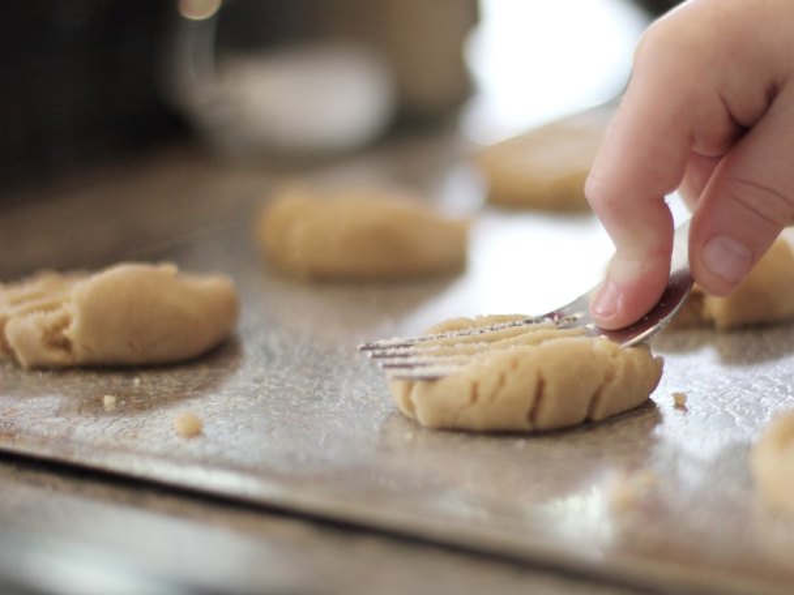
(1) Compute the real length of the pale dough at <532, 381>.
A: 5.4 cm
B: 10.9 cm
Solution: A
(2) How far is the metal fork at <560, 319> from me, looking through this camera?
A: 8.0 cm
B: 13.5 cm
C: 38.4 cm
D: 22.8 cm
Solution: C
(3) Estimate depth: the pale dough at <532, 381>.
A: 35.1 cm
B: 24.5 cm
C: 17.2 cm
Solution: A
